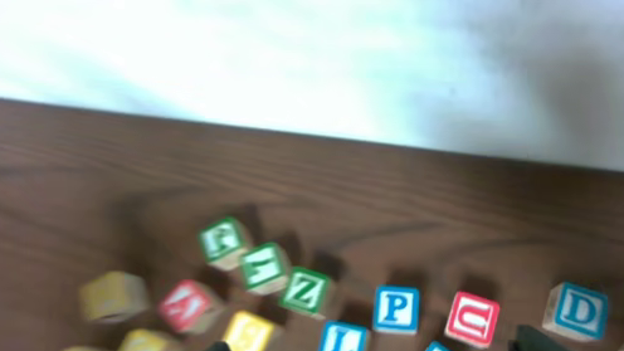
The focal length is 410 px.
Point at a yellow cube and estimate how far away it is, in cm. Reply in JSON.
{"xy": [112, 295], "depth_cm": 32.3}
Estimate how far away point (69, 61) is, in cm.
35.1
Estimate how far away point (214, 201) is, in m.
0.37
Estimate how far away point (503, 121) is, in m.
0.31
